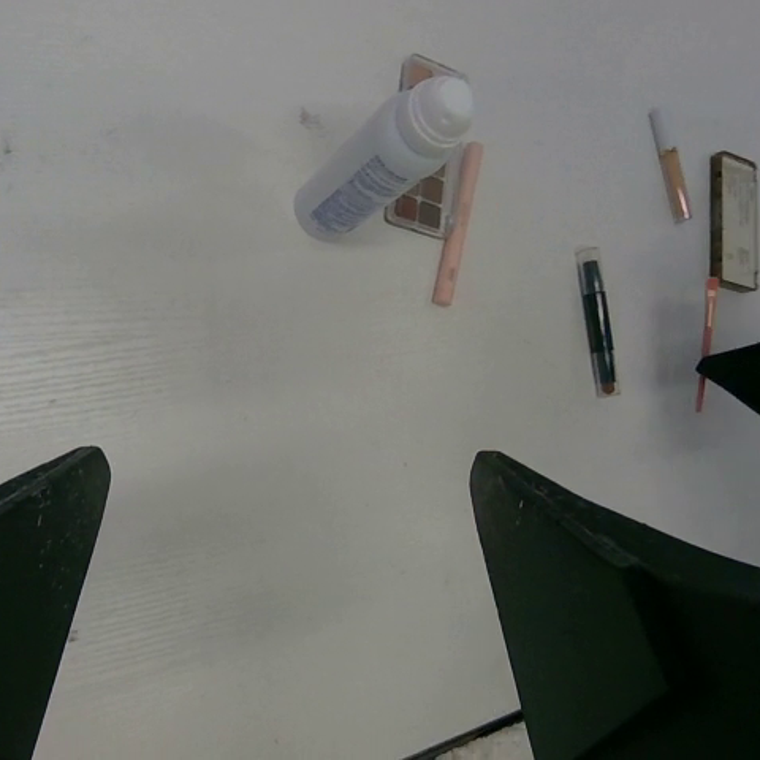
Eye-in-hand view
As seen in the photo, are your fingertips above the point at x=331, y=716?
Yes.
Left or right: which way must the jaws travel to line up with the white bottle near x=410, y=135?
I'm going with right.
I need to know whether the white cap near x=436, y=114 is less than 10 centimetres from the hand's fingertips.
No.
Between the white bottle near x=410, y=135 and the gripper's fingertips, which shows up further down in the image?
In the image, the gripper's fingertips appear further down.
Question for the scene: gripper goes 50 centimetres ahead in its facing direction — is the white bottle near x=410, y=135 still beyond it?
No.
